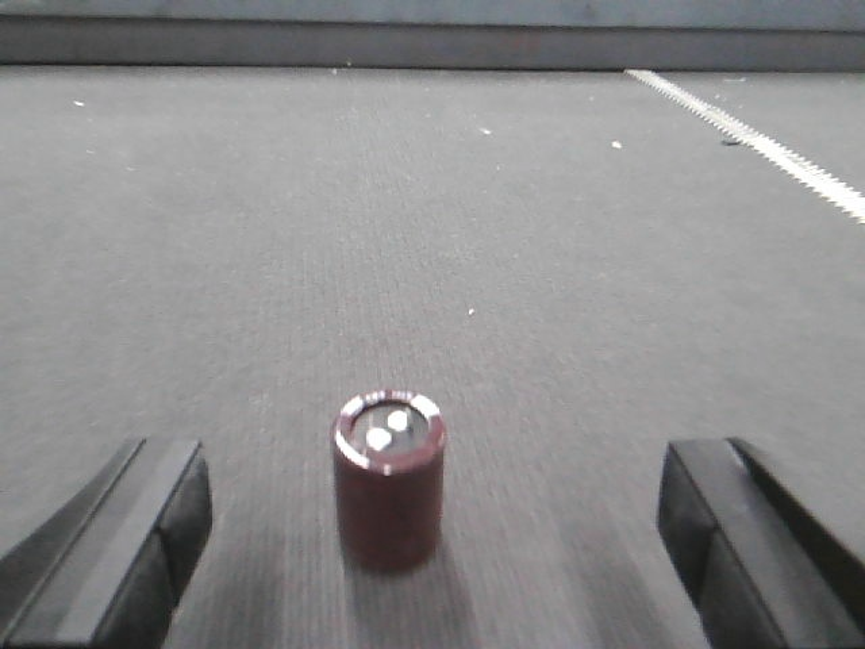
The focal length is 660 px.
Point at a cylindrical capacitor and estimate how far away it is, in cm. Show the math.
Location: (388, 431)
Opposite edges: (389, 391), (389, 569)
Apparent size = 569 - 391 = 178 px
Real size ≈ 4.8 cm
Distance from the camera = focal length · real size / apparent size = 660 · 4.8 / 178 = 17.8 cm
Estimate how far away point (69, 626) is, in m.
0.07
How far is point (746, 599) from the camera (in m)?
0.08
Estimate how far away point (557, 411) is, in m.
0.24
